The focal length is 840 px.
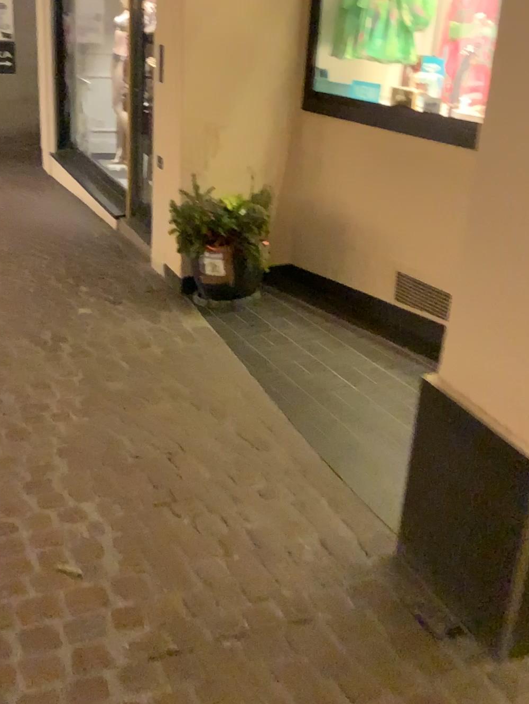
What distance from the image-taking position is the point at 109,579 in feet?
7.30

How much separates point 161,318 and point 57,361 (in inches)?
29.8

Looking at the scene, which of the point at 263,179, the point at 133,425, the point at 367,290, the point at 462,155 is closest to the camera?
the point at 133,425

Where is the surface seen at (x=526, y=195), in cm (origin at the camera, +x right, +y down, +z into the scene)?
(55, -33, 180)

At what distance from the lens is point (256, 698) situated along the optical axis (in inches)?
72.1

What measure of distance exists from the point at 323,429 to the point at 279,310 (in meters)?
1.48

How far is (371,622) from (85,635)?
2.28ft

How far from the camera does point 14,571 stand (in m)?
2.24

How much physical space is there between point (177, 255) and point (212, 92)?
90cm

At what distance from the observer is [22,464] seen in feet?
9.28

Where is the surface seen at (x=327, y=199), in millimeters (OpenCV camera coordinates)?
(349, -847, 4669)

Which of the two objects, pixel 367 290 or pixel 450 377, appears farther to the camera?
pixel 367 290

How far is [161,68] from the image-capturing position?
4.45 meters

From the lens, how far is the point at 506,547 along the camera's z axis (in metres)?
1.90

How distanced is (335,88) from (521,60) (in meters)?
2.84

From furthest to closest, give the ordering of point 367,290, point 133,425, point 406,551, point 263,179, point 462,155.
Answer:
point 263,179, point 367,290, point 462,155, point 133,425, point 406,551

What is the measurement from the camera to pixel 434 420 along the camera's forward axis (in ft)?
6.97

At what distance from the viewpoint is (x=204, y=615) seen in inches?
82.8

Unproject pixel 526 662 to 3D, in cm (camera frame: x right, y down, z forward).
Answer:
(59, 70, 194)

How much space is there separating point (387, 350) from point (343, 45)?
163cm

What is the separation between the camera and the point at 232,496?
2.67m

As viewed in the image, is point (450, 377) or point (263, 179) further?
point (263, 179)
